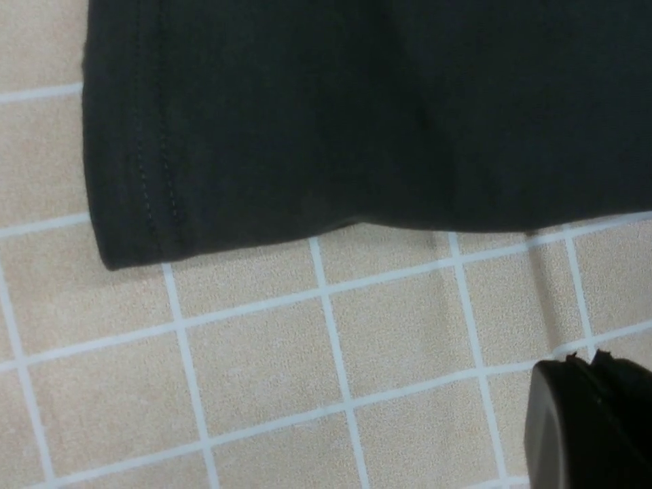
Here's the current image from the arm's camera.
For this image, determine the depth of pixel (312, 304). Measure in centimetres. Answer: About 20.2 centimetres.
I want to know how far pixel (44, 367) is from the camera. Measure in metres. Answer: About 0.191 metres.
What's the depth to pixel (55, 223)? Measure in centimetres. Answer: About 19.0 centimetres.
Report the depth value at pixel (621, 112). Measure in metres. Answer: About 0.212 metres.
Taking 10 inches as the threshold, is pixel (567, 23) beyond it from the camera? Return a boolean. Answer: False
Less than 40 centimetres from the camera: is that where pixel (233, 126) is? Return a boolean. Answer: True
